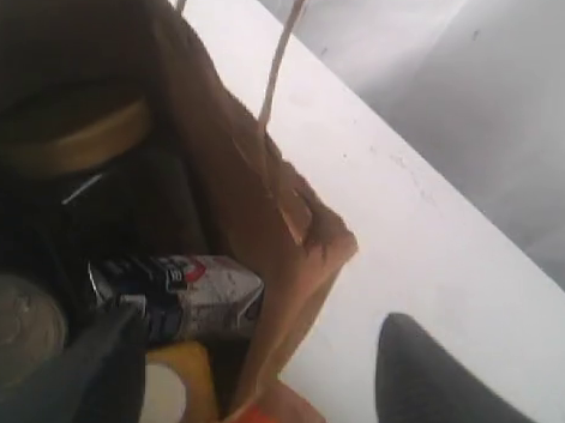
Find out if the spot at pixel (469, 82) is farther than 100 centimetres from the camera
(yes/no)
No.

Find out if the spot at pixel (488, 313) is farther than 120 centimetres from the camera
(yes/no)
No.

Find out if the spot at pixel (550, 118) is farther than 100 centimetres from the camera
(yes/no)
No.

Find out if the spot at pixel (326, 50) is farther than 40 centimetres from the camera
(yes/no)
Yes.

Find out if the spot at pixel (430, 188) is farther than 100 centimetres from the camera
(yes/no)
No.

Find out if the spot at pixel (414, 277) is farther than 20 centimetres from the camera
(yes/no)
Yes.

